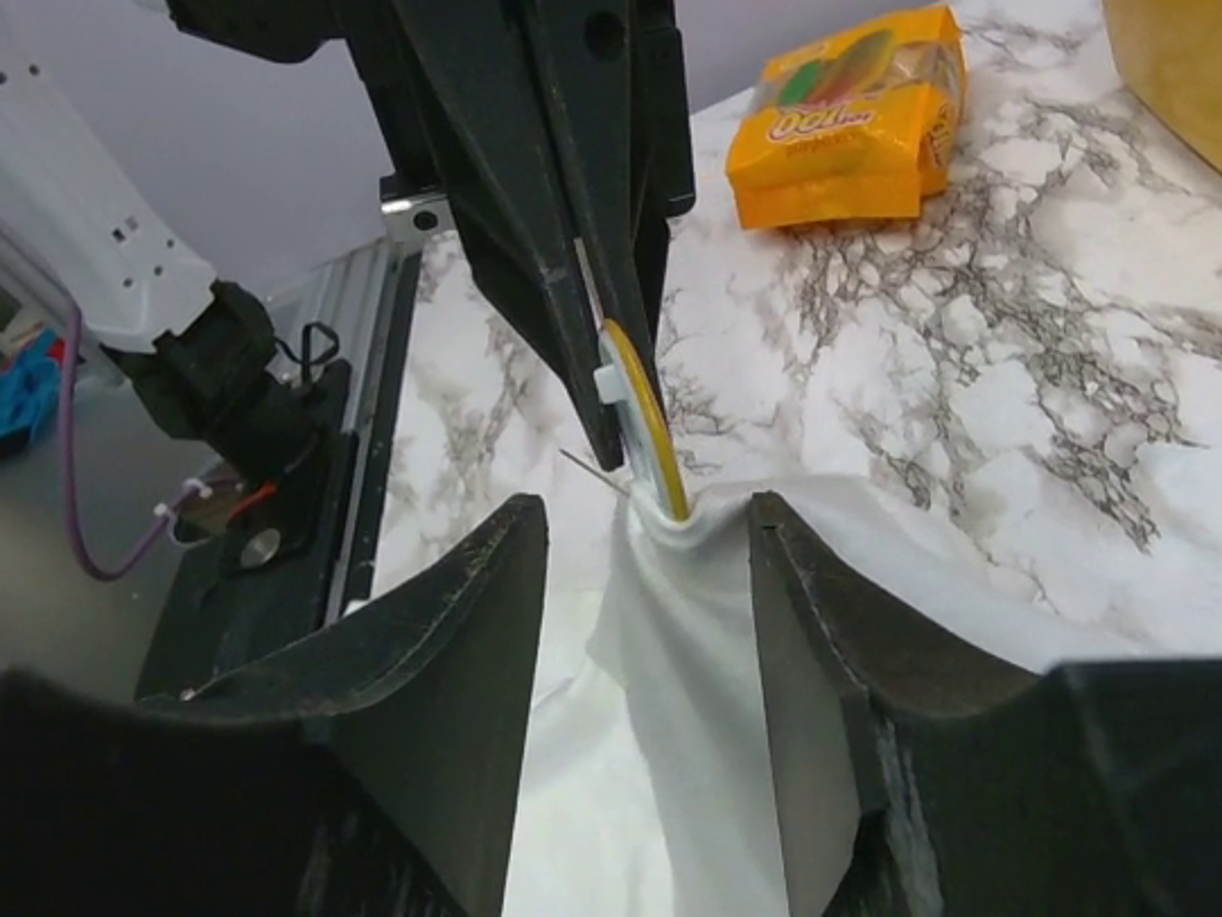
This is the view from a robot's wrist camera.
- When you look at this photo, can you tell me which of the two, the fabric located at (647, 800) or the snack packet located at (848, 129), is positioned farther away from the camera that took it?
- The snack packet.
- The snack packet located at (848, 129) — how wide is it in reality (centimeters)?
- 14.0 centimeters.
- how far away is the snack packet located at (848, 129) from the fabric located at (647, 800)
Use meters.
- 0.384 meters.
